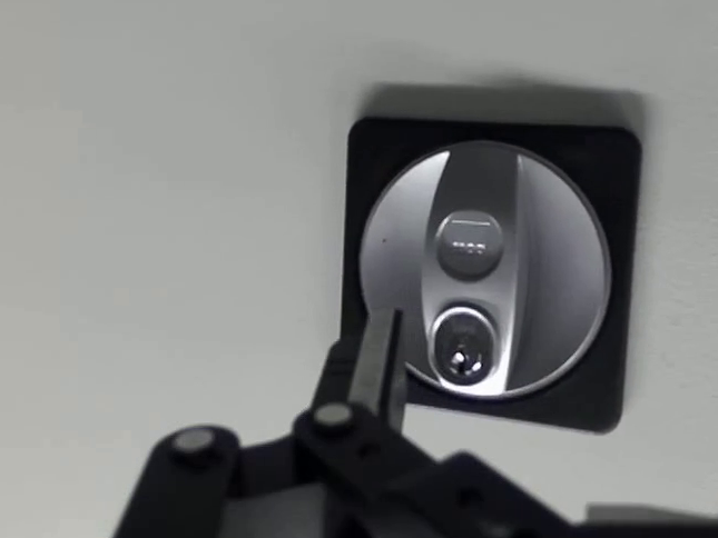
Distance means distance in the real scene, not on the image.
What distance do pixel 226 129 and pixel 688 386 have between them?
0.567 ft

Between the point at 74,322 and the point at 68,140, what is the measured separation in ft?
0.229

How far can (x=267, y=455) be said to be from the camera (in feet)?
0.384

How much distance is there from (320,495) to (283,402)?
0.176 m

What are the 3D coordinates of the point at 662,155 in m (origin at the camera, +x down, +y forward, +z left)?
(-0.033, 0.213, -0.089)

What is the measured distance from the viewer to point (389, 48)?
242mm

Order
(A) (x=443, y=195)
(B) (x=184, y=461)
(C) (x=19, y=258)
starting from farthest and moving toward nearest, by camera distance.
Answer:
1. (C) (x=19, y=258)
2. (A) (x=443, y=195)
3. (B) (x=184, y=461)

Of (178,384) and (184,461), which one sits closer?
(184,461)

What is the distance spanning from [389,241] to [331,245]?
0.032 m

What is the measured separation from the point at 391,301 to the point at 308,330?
4.6cm

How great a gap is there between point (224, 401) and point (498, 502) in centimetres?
21.6

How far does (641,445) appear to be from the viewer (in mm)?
228

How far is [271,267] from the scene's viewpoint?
275 mm

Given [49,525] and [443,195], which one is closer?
[443,195]

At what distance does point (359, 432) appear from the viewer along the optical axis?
11.3 cm

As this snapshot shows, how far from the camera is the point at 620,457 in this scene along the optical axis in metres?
0.233

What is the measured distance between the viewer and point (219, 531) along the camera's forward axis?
0.309 feet

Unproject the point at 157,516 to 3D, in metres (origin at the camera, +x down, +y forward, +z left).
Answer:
(0.030, 0.097, 0.024)

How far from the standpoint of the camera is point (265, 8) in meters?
0.256

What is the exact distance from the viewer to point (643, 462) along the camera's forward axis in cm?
22.9

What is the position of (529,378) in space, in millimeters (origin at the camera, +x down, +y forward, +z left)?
(33, 227, -52)

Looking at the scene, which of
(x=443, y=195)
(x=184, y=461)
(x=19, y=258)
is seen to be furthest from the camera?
(x=19, y=258)
